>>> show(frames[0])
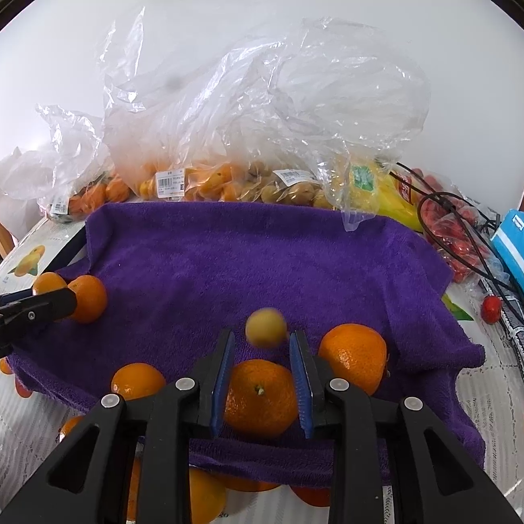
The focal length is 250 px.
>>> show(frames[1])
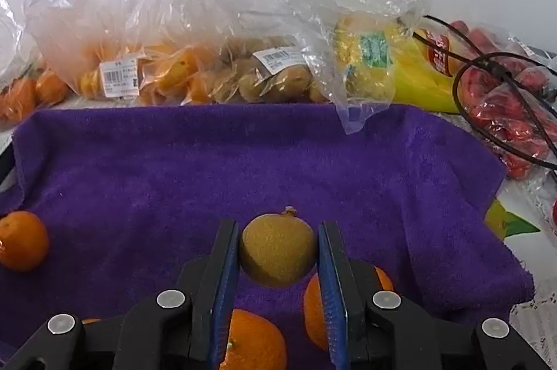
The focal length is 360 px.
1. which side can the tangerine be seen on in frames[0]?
right
